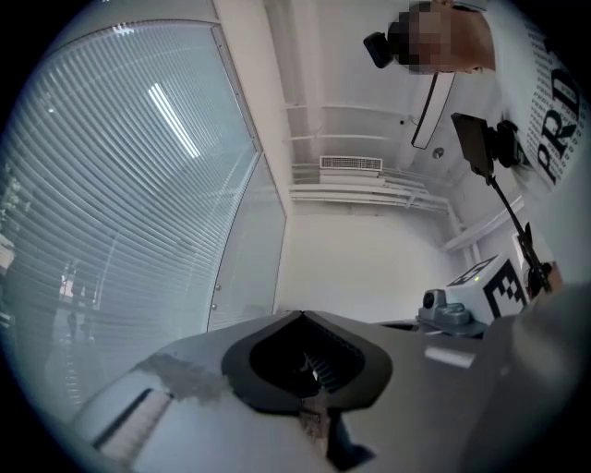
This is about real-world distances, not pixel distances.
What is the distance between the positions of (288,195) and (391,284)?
6.990ft

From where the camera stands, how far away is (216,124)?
57.5 cm

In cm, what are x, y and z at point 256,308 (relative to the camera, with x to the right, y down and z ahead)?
(-38.7, 65.0, 118.0)

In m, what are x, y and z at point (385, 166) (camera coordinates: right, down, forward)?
(1.602, -1.307, 2.153)

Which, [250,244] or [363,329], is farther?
[250,244]

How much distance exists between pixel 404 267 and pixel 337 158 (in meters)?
2.006

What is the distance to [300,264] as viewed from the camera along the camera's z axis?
2030mm

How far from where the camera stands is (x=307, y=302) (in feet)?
5.920

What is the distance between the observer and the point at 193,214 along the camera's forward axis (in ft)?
1.781

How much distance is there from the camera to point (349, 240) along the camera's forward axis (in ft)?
7.134

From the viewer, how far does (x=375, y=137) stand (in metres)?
1.485

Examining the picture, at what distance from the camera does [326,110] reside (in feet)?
5.014

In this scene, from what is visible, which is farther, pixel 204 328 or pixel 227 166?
pixel 227 166

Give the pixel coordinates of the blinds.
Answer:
[121,186]

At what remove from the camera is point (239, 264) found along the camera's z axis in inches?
37.32

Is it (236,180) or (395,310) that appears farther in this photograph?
(395,310)

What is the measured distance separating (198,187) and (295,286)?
5.542 ft

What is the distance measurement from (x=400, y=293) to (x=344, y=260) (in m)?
1.033
